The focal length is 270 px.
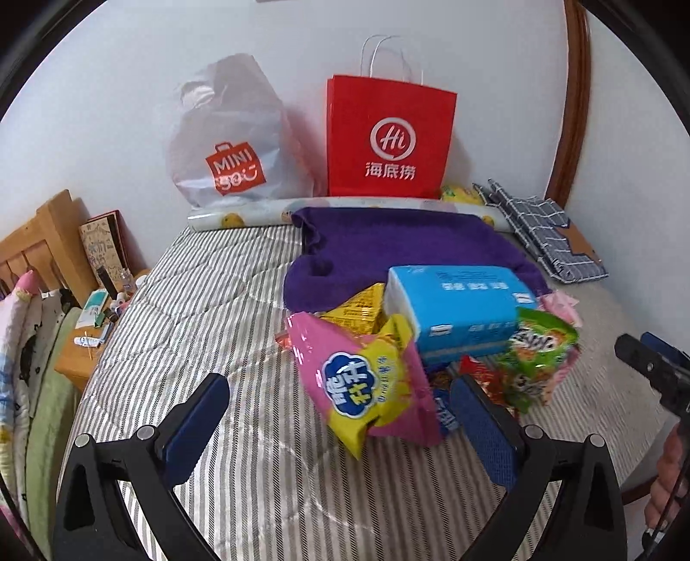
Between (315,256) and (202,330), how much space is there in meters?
0.156

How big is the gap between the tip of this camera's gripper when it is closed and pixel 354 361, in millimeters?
19

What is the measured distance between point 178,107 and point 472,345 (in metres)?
0.508

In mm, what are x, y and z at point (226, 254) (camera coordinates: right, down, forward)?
(-171, -67, 368)

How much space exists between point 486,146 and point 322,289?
1.957 feet

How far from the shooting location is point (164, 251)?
62.2 cm

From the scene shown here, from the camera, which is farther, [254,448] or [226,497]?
[254,448]

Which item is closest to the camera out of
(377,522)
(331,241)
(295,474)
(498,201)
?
(377,522)

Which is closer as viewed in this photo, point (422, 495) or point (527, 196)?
point (422, 495)

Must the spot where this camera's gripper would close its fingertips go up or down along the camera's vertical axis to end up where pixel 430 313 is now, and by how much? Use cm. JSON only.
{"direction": "up", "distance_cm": 2.4}

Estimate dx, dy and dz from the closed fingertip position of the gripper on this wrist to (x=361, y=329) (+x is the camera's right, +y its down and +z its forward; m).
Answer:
(0.016, -0.012, 0.071)

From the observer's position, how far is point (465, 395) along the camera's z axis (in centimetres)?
9.2

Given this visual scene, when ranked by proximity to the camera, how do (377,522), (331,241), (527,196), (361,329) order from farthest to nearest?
(527,196)
(331,241)
(361,329)
(377,522)

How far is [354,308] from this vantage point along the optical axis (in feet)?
0.676

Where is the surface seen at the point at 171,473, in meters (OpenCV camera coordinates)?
(-0.050, 0.051, 0.053)

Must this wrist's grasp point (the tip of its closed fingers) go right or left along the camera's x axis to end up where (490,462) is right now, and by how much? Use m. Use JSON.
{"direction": "right", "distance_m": 0.050}

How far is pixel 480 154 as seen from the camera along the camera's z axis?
53.1 centimetres

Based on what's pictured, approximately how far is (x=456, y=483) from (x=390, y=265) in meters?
0.273

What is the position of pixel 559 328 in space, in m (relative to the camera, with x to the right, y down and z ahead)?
(0.166, 0.022, 0.148)

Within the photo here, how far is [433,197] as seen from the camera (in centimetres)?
49.0

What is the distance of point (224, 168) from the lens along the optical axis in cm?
38.4

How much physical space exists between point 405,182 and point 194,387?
47.9 centimetres

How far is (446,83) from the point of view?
40.6cm

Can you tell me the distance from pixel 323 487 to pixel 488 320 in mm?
184

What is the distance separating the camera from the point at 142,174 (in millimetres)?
463

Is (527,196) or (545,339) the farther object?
(527,196)

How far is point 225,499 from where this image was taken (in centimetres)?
13.2
